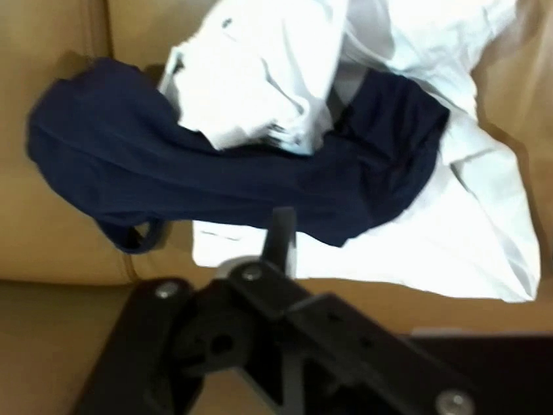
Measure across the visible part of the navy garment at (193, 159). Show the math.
Actual size ~ 28.7 cm
Endpoints: (28, 151), (432, 171)
Apparent size = sqrt((432 - 28)**2 + (171 - 151)**2) = 404 px
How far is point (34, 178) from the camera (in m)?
0.502
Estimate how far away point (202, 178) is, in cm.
30.3
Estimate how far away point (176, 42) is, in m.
0.433
